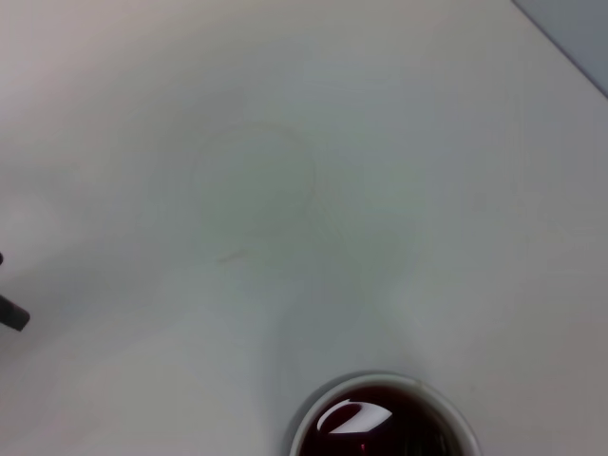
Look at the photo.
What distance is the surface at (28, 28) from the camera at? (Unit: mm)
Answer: 417 millimetres.
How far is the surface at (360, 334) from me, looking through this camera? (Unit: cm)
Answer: 34 centimetres.
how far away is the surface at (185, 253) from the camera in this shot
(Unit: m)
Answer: 0.35 metres.
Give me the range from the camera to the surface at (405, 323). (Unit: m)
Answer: 0.34 metres.
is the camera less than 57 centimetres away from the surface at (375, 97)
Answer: Yes.
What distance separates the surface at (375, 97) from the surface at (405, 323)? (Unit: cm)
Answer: 16 centimetres.
